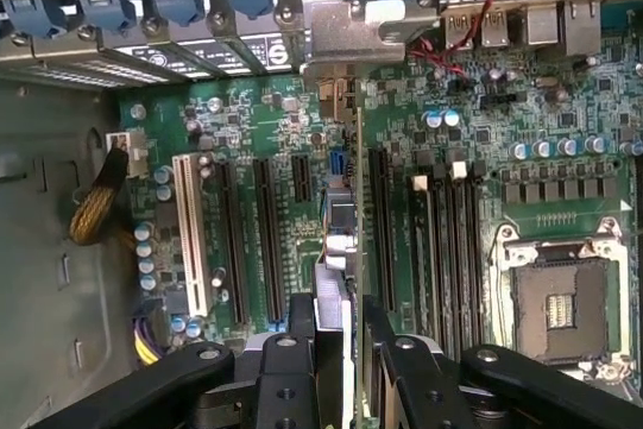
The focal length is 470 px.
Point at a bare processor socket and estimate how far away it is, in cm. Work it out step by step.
Location: (560, 308)
Endpoints: (560, 263), (565, 362)
Apparent span = √((565 − 560)² + (362 − 263)²) = 99 px
Real span ≈ 5.6 cm
Depth = focal length × real span / apparent span = 470 × 5.6 / 99 = 26.6 cm
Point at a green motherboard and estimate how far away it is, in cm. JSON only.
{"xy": [479, 112], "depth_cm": 24.8}
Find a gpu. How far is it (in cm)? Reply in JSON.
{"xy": [339, 244], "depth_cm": 14.5}
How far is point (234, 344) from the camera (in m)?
0.261
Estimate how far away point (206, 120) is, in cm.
25.2
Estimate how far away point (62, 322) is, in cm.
19.6
